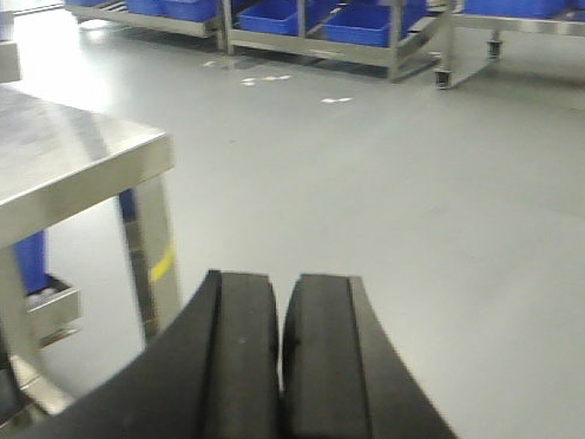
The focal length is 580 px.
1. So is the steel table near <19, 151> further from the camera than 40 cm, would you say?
Yes
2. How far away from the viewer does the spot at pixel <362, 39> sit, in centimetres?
Around 310.3 cm.
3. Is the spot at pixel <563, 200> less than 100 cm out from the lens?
No
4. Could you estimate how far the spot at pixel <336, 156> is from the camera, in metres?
Roughly 2.306 m.
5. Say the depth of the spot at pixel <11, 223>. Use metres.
Close to 0.447 m.
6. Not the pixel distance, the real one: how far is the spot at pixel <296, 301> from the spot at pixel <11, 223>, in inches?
I get 15.7 in.
